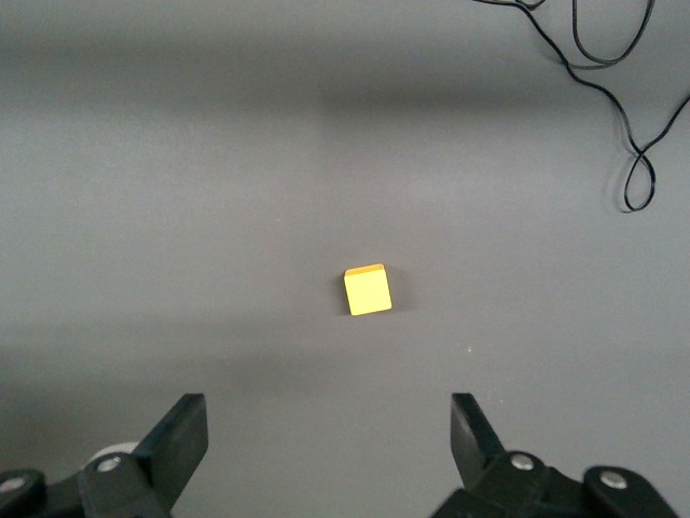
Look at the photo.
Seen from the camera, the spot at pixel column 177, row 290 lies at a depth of 568 mm.
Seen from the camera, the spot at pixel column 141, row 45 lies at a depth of 529 mm.
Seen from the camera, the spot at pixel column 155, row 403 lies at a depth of 590 mm.
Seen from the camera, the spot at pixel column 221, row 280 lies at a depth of 564 mm.
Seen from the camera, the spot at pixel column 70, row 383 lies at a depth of 590 mm.
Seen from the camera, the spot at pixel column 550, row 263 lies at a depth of 550 mm.
